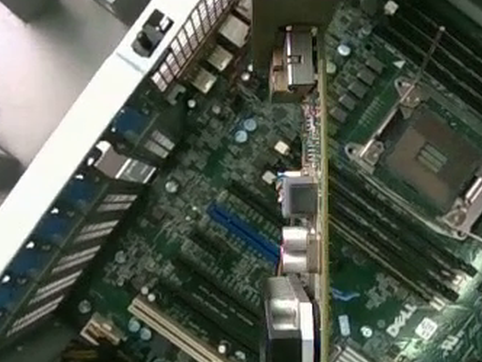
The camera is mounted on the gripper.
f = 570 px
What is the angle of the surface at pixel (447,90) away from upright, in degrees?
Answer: 89 deg
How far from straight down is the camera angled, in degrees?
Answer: 2 deg
